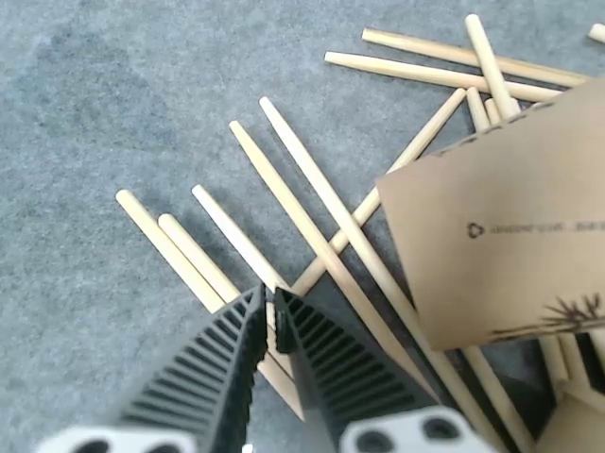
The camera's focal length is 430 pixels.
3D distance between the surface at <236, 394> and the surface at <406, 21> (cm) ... 14.5
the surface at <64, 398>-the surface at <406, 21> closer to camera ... surface at <64, 398>
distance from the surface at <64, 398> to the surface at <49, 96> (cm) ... 10.8
